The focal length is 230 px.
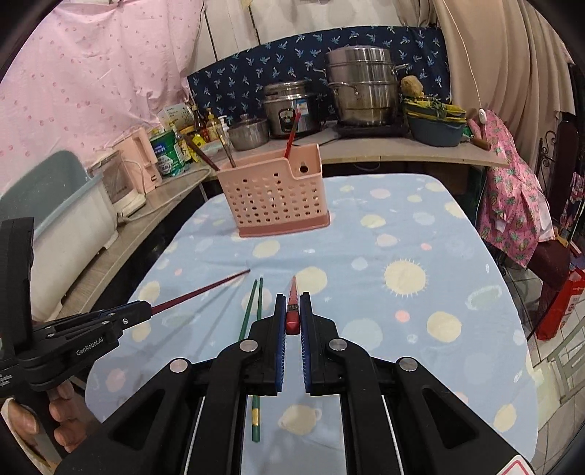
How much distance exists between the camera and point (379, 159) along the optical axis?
1.958 ft

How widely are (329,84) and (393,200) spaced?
584 mm

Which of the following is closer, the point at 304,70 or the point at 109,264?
the point at 109,264

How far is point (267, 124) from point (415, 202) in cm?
75.1

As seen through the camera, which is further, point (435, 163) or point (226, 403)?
point (435, 163)

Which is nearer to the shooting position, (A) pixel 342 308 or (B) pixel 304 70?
(A) pixel 342 308

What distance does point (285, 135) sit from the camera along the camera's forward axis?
0.899 meters

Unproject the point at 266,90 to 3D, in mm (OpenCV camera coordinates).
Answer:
(-119, -663, 801)

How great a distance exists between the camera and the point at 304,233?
0.417m

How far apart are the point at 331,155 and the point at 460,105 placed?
78.7 centimetres

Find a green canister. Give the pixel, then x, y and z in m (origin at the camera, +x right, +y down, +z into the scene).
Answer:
(167, 154), at (-0.531, -0.385, 0.790)

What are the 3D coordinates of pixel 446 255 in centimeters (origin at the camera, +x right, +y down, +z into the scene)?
(23.9, 1.6, 29.7)

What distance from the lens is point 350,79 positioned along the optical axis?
2.052 ft

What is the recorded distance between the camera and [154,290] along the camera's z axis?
1.252 feet

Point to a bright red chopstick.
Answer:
[293,303]

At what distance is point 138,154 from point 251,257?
64.2 cm

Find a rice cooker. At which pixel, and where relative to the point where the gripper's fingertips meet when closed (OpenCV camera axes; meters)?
(291, 108), offset (-0.013, -0.600, 0.679)

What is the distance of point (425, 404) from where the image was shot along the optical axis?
0.138 feet

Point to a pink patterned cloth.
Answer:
(512, 190)

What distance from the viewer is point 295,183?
37.1cm

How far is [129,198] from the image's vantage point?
1.937 ft

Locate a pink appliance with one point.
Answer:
[137, 161]

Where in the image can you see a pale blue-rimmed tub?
[69, 219]
